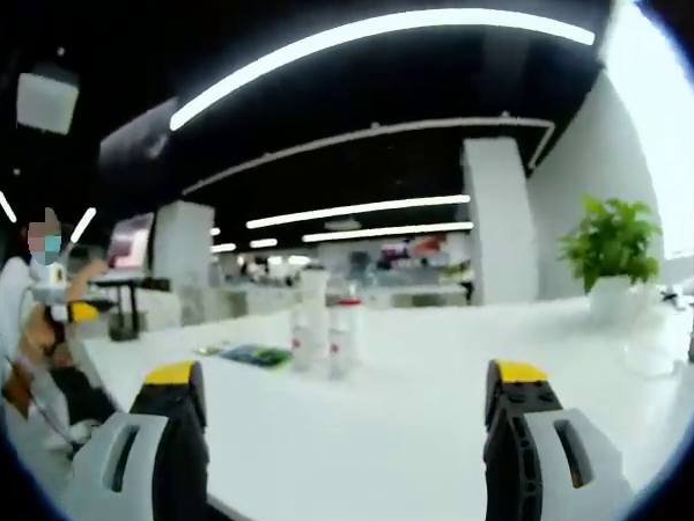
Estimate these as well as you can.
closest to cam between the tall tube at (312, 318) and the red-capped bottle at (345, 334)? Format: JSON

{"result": "red-capped bottle"}

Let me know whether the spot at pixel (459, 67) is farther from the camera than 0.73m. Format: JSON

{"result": true}

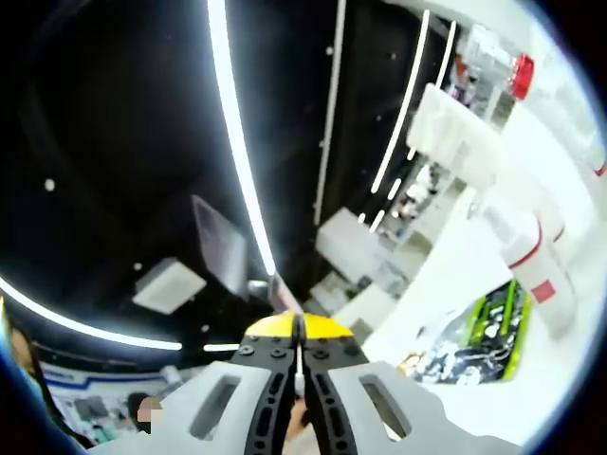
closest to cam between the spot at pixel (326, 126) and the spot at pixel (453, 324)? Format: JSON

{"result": "spot at pixel (453, 324)"}

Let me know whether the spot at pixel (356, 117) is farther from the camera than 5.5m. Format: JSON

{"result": false}

